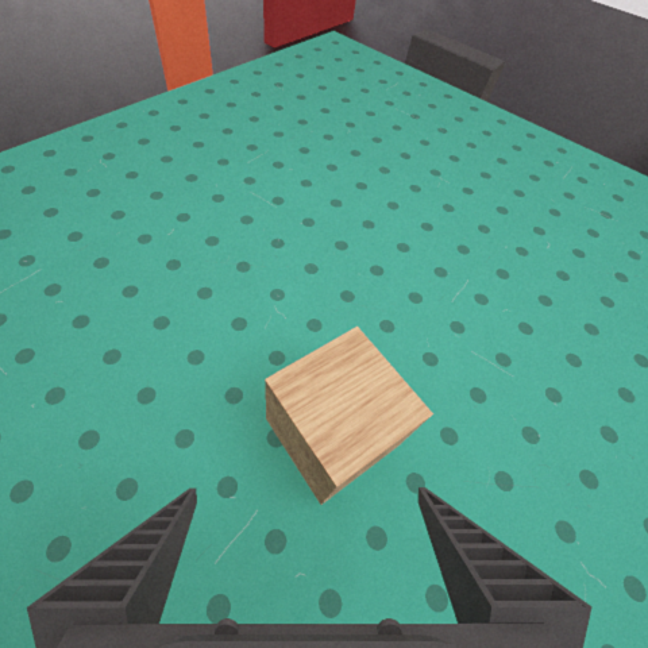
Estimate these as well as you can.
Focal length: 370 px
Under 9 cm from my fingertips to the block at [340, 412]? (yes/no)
Yes.
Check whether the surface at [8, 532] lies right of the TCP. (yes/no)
No.
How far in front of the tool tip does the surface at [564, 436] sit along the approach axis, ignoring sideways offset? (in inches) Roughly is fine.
About 3 in.
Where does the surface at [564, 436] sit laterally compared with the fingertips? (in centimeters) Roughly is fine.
Right 15 cm.
